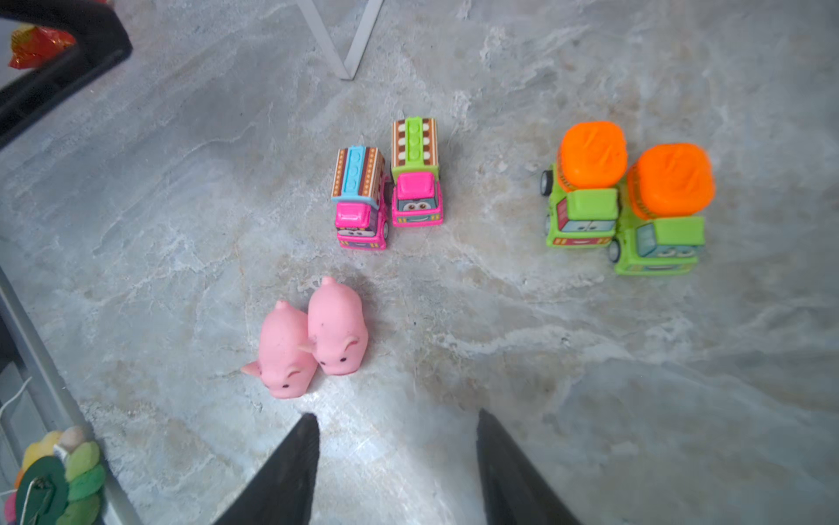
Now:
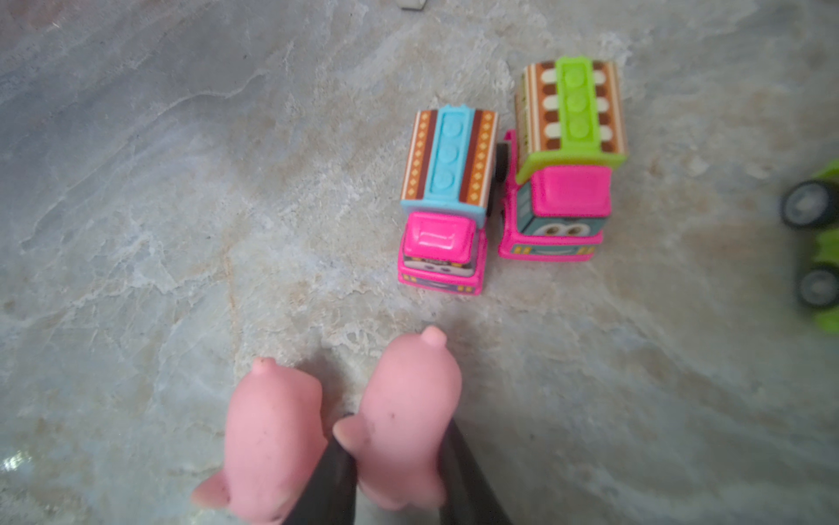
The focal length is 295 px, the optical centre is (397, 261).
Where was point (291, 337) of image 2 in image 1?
[279, 288]
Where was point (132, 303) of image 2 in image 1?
[176, 280]
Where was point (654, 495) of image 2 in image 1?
[474, 342]
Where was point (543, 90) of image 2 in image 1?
[399, 135]
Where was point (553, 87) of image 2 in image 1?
[403, 133]
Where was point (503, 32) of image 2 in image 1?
[401, 92]
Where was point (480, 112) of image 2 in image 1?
[368, 148]
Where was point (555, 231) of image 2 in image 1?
[413, 207]
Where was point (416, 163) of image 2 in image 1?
[337, 177]
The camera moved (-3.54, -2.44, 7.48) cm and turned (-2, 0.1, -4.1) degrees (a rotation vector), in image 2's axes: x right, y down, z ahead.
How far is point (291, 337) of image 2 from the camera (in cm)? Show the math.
Match in image 1: (279, 288)
Lens distortion: small
Corrected for the turn = (279, 288) rotated by (2, -0.1, 4.1) degrees = (277, 269)
Parallax in y = 269 - 337 = -68 px
Pixels from centre = 269 - 261 = 8 px
Depth = (focal length * move down - pixels from centre * move ahead) / parallax = (295 * (-2.44) - 8 * 7.48) / (-68) = (-719.8 - 59.84) / (-68) = -779.64 / (-68) = 11.5 cm
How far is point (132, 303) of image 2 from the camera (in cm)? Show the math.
Match in image 1: (176, 280)
Lens distortion: small
Corrected for the turn = (176, 280) rotated by (2, -0.1, 4.1) degrees = (175, 254)
Parallax in y = 254 - 303 = -49 px
Pixels from centre = 254 - 261 = -7 px
Depth = (focal length * move down - pixels from centre * move ahead) / parallax = (295 * (-2.44) - (-7) * 7.48) / (-49) = (-719.8 - (-52.36)) / (-49) = -667.44 / (-49) = 13.6 cm
